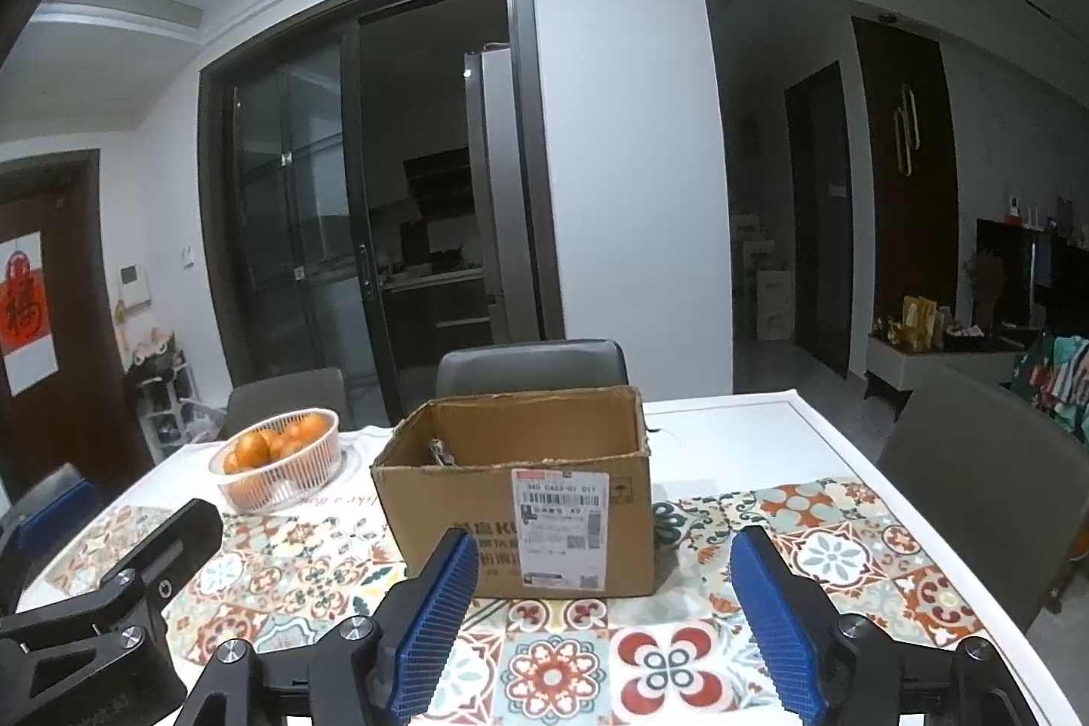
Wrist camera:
Which is narrower when measured in real life, the white shipping label or the box at [518, 440]?
The white shipping label.
Depth from the camera, the box at [518, 440] as reference: is the patterned cloth at [527, 662] farther or closer?
Closer.
As the frame is displayed, does the patterned cloth at [527, 662] sit down or up from the white shipping label?
Down.
Considering only the image's vertical axis, to reach the box at [518, 440], which way does the patterned cloth at [527, 662] need to move?
Up.
